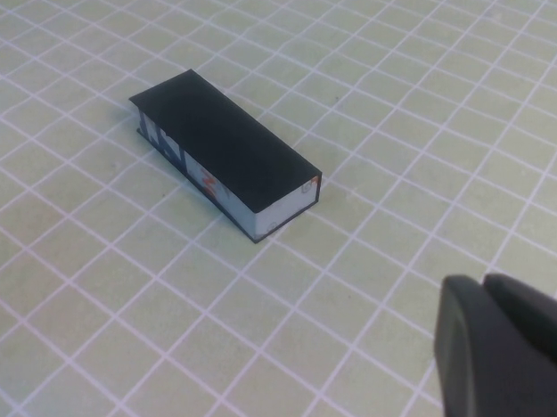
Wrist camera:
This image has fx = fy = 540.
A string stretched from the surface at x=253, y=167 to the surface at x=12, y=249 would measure 190 mm.
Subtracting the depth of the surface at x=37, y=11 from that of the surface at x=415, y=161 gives -134 mm.
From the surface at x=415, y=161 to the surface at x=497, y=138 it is 85 mm.
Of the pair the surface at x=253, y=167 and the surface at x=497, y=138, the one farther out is the surface at x=497, y=138.
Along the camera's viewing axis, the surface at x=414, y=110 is 524 mm out.
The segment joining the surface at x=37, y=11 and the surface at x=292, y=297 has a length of 457 mm.
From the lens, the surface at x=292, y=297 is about 387 mm away.
